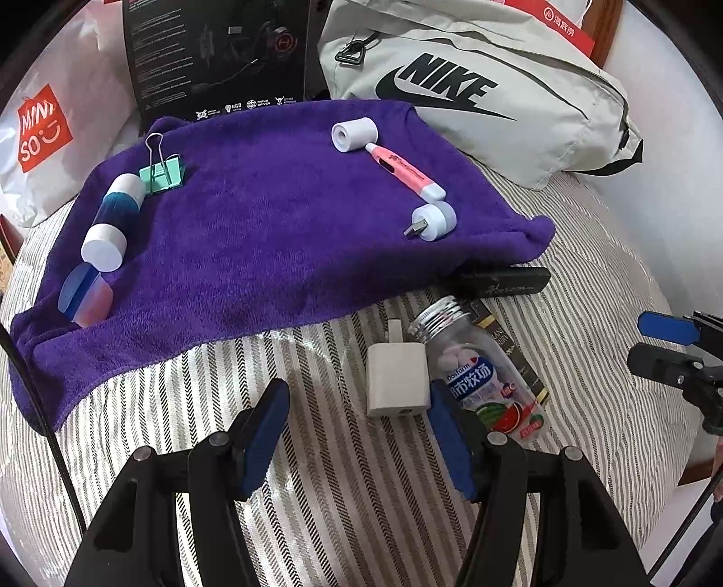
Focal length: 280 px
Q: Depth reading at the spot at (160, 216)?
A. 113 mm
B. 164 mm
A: B
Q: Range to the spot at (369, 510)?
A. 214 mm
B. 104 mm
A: B
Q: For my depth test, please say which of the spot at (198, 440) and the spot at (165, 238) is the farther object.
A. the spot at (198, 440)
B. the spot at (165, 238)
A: B
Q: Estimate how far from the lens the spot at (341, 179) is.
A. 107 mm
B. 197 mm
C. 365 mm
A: B
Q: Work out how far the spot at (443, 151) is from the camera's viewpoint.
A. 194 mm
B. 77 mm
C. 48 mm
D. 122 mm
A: A
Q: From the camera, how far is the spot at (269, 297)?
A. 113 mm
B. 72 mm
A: A
